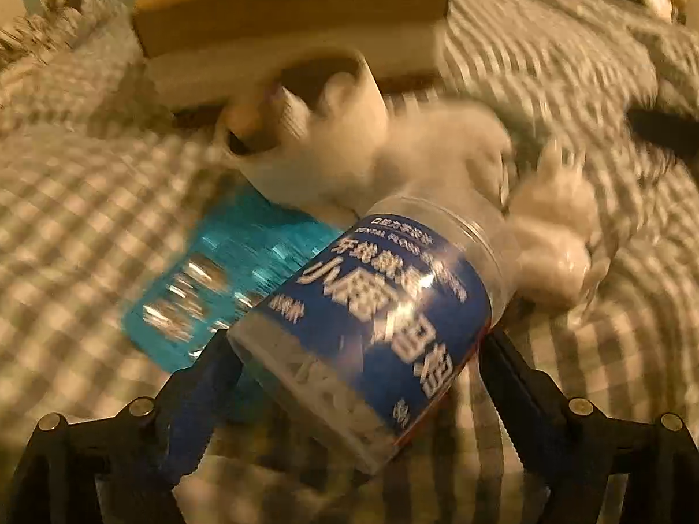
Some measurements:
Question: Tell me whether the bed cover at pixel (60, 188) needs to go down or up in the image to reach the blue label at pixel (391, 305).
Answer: down

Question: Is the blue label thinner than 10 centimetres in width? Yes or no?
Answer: yes

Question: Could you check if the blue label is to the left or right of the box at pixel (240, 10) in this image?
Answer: right

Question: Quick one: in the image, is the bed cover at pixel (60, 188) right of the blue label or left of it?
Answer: left

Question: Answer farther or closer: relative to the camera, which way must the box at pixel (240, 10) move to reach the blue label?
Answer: closer

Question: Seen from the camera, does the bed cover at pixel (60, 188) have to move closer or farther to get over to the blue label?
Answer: closer

